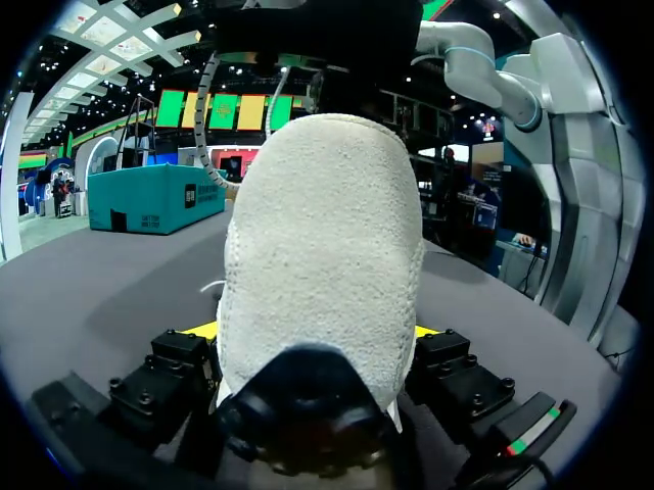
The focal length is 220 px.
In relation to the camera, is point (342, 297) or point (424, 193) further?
point (424, 193)

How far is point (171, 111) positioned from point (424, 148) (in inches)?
206.57

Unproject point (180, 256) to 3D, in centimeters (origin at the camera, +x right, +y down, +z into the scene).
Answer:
(-20.3, 1.8, 26.8)

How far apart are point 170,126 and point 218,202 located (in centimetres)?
505.6

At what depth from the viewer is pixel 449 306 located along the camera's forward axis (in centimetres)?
20.3

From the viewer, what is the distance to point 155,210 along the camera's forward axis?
335mm

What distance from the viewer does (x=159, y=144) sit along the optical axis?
12.084ft

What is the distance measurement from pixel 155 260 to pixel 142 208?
0.610 feet

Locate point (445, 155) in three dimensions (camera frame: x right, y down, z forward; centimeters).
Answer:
(166.9, -118.1, 235.5)

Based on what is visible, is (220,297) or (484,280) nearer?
(220,297)

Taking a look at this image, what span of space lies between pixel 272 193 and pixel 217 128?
18.340ft

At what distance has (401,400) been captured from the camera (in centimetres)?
8.9

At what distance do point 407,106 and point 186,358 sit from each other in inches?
110.74

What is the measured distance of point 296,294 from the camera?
0.178 ft

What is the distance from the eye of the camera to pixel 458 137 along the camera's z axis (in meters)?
2.74

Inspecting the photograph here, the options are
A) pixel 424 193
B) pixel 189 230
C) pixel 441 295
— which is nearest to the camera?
pixel 441 295

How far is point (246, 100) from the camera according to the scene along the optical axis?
4.16 m

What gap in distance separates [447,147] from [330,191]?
3134mm

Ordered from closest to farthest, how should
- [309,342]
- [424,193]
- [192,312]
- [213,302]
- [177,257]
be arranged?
[309,342] → [192,312] → [213,302] → [177,257] → [424,193]

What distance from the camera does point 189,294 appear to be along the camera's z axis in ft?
0.60

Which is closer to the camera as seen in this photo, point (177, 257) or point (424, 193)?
point (177, 257)

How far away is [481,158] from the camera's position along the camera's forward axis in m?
2.71

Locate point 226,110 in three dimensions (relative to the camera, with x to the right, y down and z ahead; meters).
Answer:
(-2.227, -3.196, 4.106)
